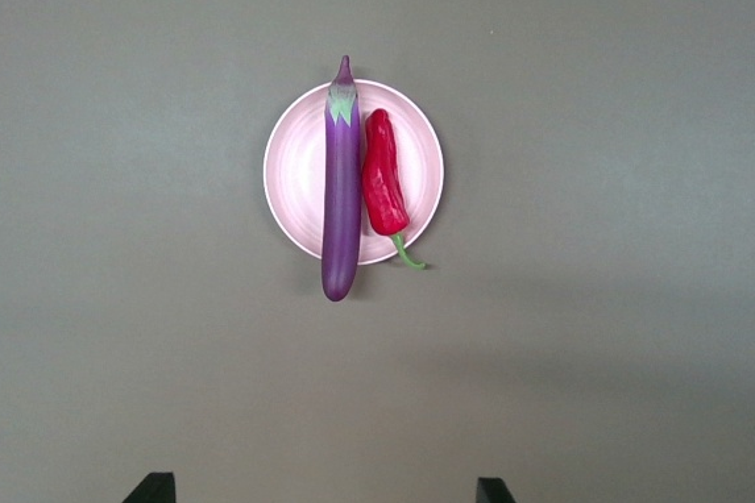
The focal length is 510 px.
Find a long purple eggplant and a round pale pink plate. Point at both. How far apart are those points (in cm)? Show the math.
Long purple eggplant: pixel (341, 223), depth ~ 53.5 cm
Round pale pink plate: pixel (294, 157), depth ~ 57.9 cm
Offset across the image ~ 10.0 cm
Depth offset = 57.9 - 53.5 = 4.4 cm
Distance = sqrt(offset across the image**2 + depth offset**2) = sqrt(10.0**2 + 4.4**2) = 10.9 cm
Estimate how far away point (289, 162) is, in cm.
57.9
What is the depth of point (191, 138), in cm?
58.5
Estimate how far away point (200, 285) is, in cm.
61.8
